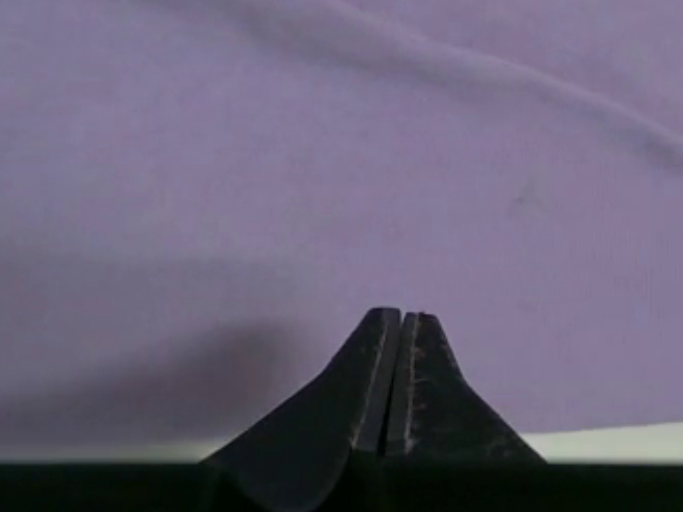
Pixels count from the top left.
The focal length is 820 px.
Distance from the jaw tips to the cloth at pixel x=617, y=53 along the approach axis? A rough figure will do. -> 12 centimeters
What's the lateral misalignment of the cloth relative to the jaws? A rough figure will do. -> Right by 6 centimeters
